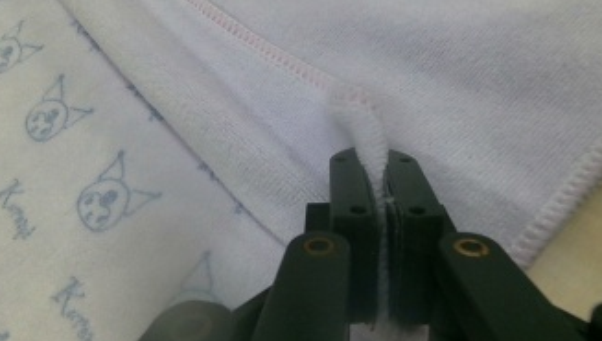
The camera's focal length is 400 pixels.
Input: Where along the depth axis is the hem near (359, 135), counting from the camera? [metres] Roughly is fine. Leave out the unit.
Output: 0.11
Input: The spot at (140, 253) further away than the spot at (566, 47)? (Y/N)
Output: Y
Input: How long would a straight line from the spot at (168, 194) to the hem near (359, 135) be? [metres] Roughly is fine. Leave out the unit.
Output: 0.07
